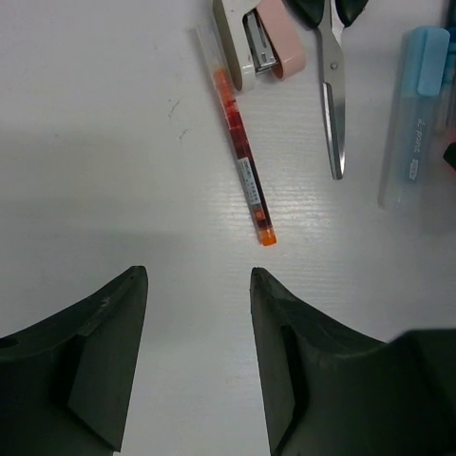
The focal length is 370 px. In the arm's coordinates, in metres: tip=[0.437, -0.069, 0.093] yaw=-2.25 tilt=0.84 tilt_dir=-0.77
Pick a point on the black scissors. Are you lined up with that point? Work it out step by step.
Black scissors: at (328, 16)
Going straight down, the gripper lands at: (188, 250)
Gap right in the picture ≈ 0.087 m
Gap up in the picture ≈ 0.146 m
Picture right, in the arm's axes = (cos(yaw), sin(yaw)) = (cos(-2.25), sin(-2.25)) = (-0.628, -0.778)
Picture up, in the arm's axes = (-sin(yaw), cos(yaw)) = (0.778, -0.628)
Move = gap right × picture right + gap up × picture up = 0.087 × (-0.628, -0.778) + 0.146 × (0.778, -0.628) = (0.059, -0.159) m
New position = tip + move = (0.437, -0.069) + (0.059, -0.159) = (0.496, -0.228) m
Distance to move = √(0.059² + (-0.159)²) = 0.170 m
Lined up (within 0.02 m)? 0.170 ≥ 0.02, so no
